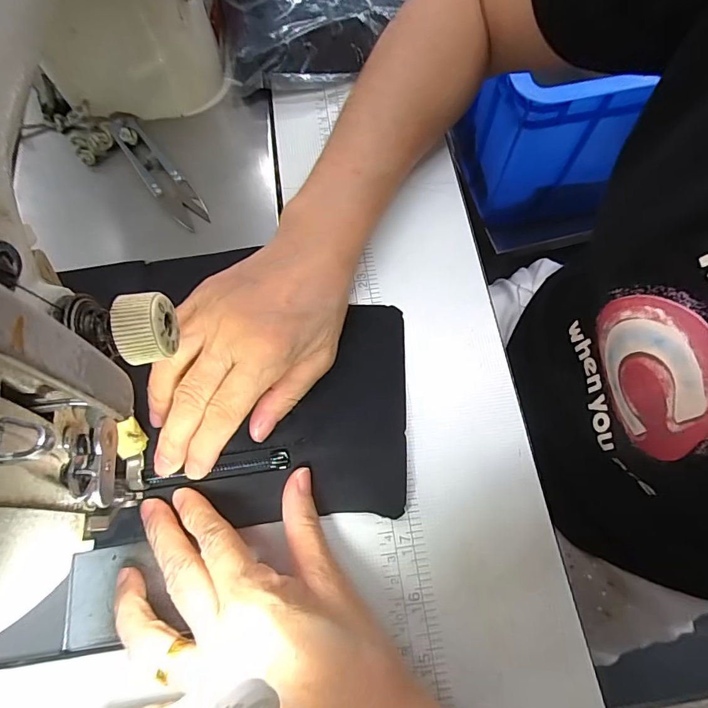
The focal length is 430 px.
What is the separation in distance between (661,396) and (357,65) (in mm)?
289

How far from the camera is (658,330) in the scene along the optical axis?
8.03 inches

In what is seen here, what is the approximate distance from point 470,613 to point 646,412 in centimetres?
13.1

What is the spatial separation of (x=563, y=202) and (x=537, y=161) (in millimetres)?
98

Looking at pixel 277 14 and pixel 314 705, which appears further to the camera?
pixel 277 14

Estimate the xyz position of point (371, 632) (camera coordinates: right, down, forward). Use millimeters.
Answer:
(7, 112, 174)

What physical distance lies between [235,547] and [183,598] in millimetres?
28

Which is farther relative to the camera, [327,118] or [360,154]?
[327,118]

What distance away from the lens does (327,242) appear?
23.2 centimetres

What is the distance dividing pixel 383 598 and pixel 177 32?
347 mm

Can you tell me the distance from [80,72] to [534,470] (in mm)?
362

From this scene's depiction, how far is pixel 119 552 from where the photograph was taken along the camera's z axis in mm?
217

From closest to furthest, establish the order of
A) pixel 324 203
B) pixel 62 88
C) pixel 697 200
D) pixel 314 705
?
pixel 314 705 < pixel 697 200 < pixel 324 203 < pixel 62 88

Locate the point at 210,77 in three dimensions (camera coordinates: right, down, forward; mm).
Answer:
(-101, -195, 305)

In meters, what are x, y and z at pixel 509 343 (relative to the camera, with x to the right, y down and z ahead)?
(0.151, -0.011, 0.423)

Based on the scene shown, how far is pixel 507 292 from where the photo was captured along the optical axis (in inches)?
17.82

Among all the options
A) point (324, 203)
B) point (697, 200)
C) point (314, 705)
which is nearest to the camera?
point (314, 705)

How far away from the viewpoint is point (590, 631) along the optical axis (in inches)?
14.68

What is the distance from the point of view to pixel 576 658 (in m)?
0.20

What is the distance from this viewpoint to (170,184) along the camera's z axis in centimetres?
29.1

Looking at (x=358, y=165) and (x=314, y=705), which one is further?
(x=358, y=165)

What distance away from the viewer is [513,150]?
1.503ft

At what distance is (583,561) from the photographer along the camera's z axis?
0.38 metres
